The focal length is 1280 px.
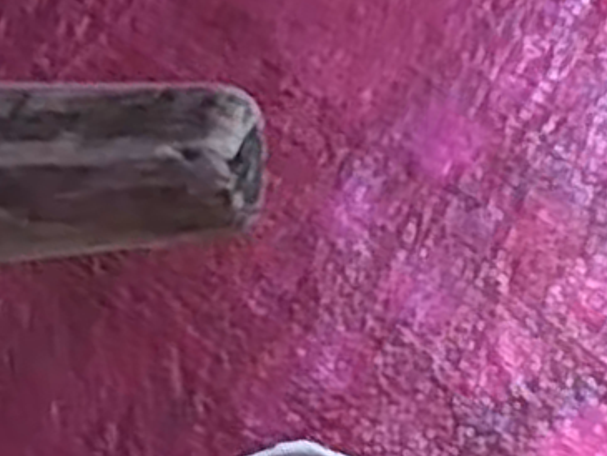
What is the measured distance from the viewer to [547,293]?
455 millimetres

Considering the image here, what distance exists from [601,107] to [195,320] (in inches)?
6.78

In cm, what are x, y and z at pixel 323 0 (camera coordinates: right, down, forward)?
(0.8, -8.9, 51.3)

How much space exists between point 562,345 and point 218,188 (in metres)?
0.318

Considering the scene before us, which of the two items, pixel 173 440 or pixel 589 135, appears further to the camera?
pixel 589 135

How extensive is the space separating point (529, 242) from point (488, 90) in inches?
2.55

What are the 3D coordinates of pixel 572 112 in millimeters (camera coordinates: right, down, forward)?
(102, -43, 485)

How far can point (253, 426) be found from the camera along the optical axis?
43.6 centimetres

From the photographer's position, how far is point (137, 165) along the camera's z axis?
14.7cm

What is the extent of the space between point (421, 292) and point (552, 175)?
67 mm

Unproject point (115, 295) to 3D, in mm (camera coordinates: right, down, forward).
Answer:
(-68, 25, 461)

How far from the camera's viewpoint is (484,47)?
19.70 inches

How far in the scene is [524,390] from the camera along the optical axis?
438mm

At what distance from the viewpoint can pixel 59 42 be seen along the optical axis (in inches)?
19.89

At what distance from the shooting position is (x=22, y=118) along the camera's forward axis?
16.0 centimetres

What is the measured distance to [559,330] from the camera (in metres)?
0.448

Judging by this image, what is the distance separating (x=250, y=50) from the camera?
0.506 meters

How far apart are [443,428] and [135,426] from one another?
0.348ft

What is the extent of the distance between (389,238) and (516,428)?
85mm
